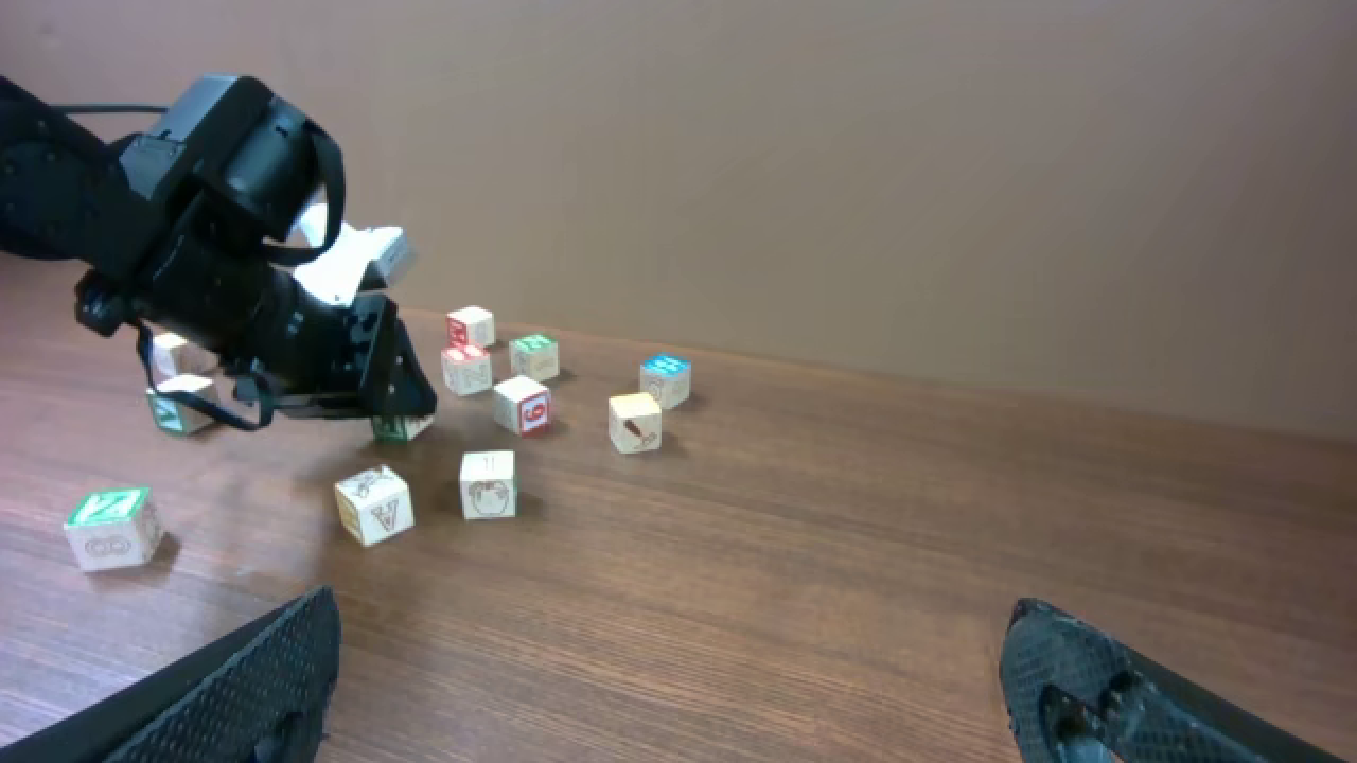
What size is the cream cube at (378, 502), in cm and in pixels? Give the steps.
Real size ≈ 4.0 cm
Edges: (342, 518), (409, 490)
Apparent size = √((409 − 342)² + (518 − 490)²) = 73 px
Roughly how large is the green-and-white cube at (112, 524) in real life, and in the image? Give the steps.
Real size ≈ 4.2 cm
Edges: (107, 490), (119, 568)
Apparent size = √((119 − 107)² + (568 − 490)²) = 79 px
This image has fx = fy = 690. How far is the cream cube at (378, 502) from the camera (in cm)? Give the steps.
Depth = focal length × real size / apparent size = 690 × 4.0 / 73 = 37.8 cm
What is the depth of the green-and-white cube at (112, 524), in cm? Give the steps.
Depth = focal length × real size / apparent size = 690 × 4.2 / 79 = 36.7 cm
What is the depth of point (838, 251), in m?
0.58
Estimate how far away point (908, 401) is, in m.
0.57
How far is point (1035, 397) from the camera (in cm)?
58.8
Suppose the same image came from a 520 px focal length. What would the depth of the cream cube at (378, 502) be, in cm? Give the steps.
Depth = focal length × real size / apparent size = 520 × 4.0 / 73 = 28.5 cm
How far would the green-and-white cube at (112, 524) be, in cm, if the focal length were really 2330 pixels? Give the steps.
Depth = focal length × real size / apparent size = 2330 × 4.2 / 79 = 123.9 cm
